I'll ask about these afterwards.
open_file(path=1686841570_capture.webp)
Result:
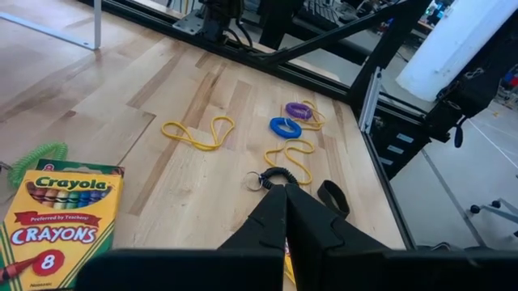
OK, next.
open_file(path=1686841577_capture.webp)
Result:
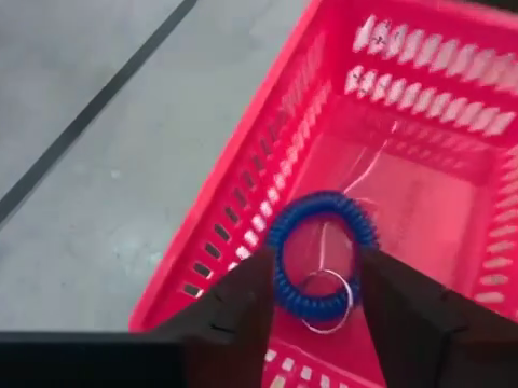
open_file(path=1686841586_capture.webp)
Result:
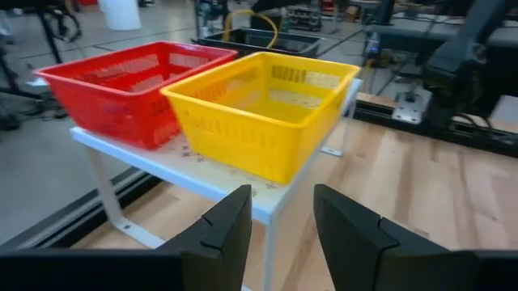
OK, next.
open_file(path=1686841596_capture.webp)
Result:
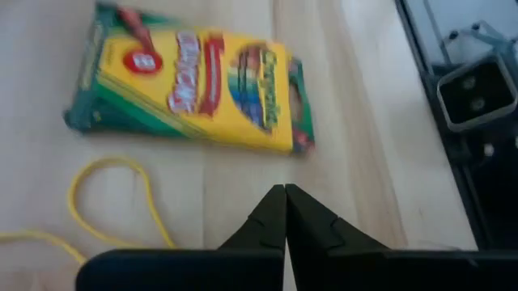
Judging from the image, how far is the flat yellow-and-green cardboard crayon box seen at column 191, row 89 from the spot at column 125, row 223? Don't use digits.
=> seven centimetres
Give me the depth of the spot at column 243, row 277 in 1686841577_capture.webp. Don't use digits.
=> eight centimetres
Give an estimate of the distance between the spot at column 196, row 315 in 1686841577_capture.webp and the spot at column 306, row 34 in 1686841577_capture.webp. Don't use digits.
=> thirteen centimetres
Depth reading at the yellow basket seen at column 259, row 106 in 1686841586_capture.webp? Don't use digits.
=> thirty centimetres
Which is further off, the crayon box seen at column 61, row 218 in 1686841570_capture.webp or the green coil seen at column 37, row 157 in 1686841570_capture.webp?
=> the green coil
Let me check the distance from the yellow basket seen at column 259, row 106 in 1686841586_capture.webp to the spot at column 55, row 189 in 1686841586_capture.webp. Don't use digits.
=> one hundred seventy-eight centimetres
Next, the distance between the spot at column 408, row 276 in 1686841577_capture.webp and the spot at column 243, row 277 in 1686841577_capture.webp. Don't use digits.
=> four centimetres
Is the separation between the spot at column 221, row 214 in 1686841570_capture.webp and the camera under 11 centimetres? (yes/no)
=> no
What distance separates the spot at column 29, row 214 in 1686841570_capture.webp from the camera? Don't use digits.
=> twenty centimetres
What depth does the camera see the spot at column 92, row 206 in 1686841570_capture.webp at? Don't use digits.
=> twenty-two centimetres
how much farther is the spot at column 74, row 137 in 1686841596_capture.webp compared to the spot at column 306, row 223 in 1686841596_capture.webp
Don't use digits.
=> four centimetres
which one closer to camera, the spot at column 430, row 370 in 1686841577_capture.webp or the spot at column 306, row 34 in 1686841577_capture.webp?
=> the spot at column 430, row 370 in 1686841577_capture.webp
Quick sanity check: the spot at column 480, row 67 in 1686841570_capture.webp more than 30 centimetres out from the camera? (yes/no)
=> yes
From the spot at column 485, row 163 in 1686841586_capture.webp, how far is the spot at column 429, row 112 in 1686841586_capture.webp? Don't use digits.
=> thirteen centimetres
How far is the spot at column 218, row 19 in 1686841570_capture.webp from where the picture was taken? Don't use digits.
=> fifty-six centimetres
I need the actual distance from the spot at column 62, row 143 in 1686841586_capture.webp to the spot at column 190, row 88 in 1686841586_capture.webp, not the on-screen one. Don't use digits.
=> two hundred twenty-eight centimetres
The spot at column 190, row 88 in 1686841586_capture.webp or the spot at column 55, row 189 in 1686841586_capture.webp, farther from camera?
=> the spot at column 55, row 189 in 1686841586_capture.webp
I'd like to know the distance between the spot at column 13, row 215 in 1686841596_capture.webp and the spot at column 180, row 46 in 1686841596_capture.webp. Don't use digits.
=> ten centimetres
